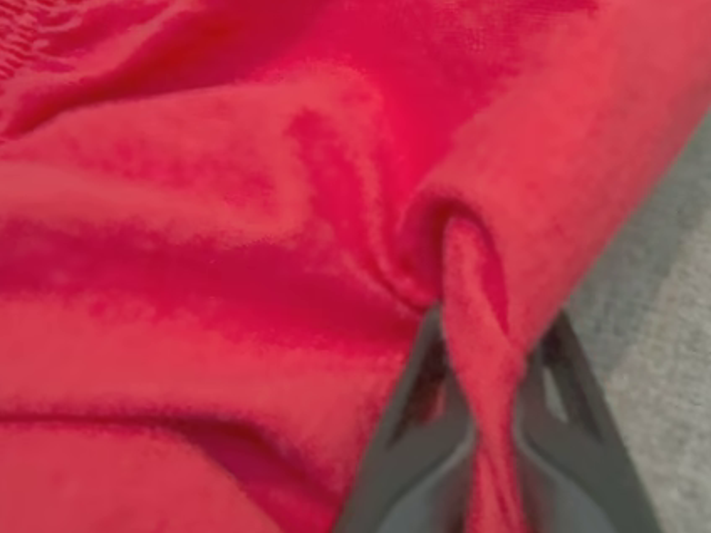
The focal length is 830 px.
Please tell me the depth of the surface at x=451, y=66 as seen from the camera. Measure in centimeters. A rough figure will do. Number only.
11
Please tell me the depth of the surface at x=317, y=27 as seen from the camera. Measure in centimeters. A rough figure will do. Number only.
12
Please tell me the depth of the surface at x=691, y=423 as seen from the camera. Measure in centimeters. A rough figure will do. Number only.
11
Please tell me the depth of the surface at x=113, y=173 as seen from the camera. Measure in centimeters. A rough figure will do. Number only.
12
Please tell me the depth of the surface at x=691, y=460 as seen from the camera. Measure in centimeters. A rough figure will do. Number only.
11
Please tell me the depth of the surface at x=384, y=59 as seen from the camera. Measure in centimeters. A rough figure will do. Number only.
12
